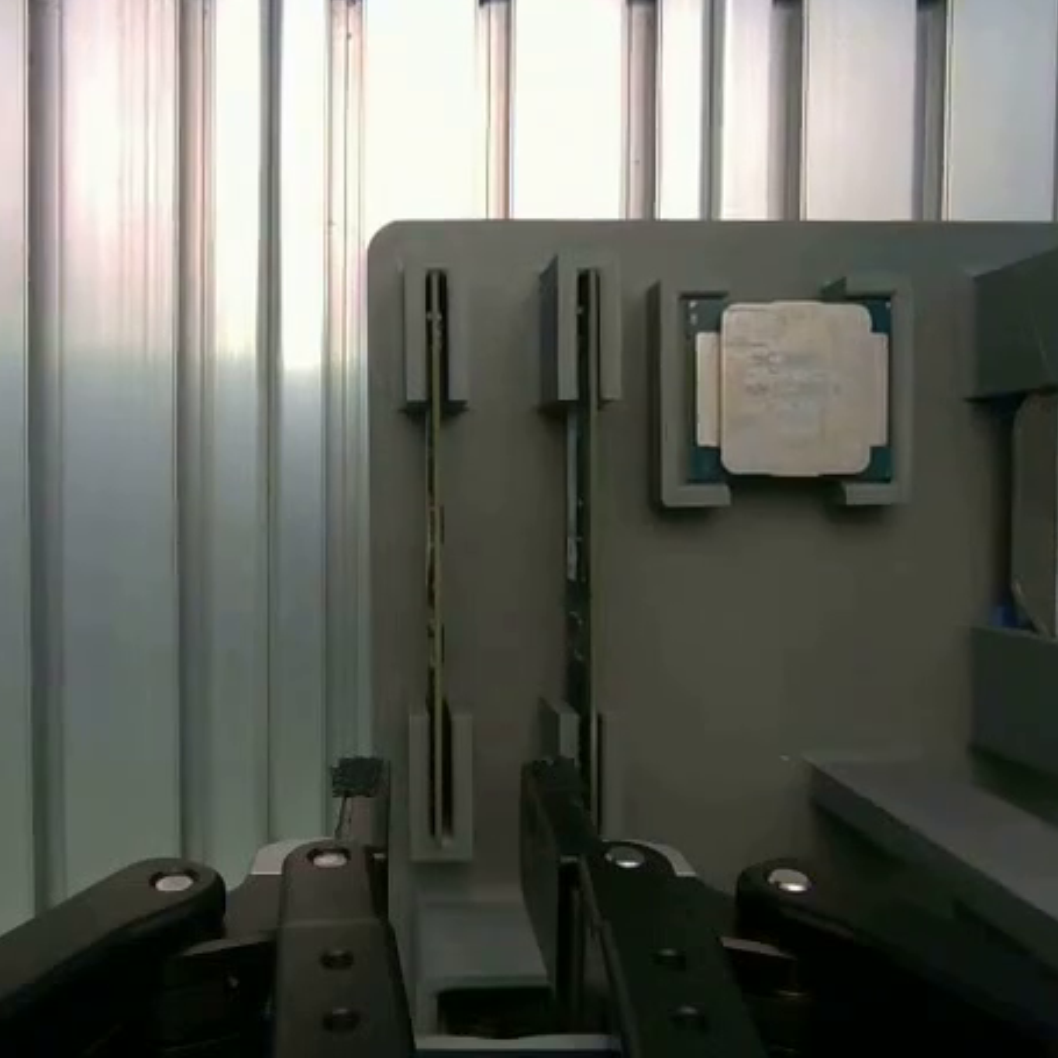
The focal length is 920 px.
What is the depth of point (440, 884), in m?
0.237
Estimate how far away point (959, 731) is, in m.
0.244
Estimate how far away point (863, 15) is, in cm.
24.8
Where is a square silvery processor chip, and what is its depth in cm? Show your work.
Location: (803, 396)
Edges: (799, 476), (803, 304)
Size in the image = sqrt((803 - 799)**2 + (476 - 304)**2) = 172 px
Real size ~ 4.3 cm
Distance = focal length * real size / size in the image = 920 * 4.3 / 172 = 23.0 cm
